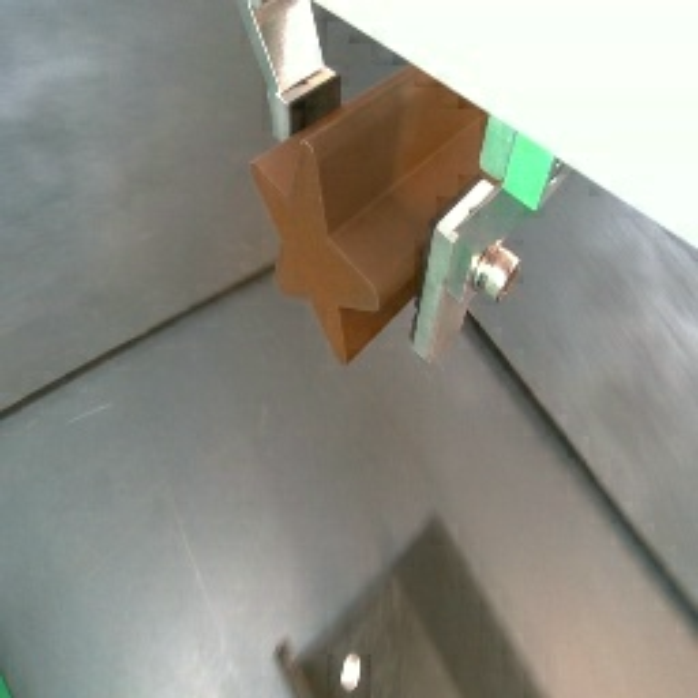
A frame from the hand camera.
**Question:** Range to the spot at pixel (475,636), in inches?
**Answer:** 9.1in

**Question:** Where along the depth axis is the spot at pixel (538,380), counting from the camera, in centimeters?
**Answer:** 31.9cm

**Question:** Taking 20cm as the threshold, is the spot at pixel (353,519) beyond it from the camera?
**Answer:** yes

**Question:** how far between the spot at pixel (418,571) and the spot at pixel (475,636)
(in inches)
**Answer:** 1.6in

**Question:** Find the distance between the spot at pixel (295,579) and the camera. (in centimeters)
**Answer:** 26.5cm

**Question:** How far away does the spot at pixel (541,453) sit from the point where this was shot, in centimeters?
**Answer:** 31.1cm

